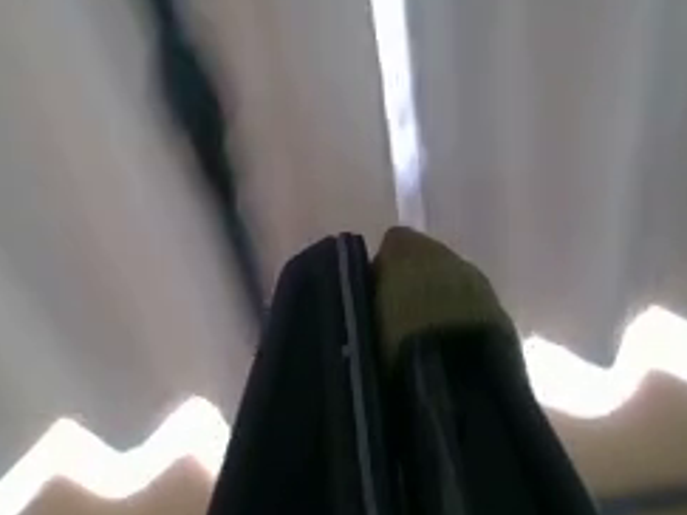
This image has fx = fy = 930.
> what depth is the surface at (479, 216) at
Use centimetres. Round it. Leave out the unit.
94
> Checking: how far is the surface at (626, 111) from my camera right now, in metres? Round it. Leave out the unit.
0.84
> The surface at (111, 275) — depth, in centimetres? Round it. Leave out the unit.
94
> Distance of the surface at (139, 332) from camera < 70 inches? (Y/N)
Y
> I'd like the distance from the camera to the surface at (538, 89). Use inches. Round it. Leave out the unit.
32
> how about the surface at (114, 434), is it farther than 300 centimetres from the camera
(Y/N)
N
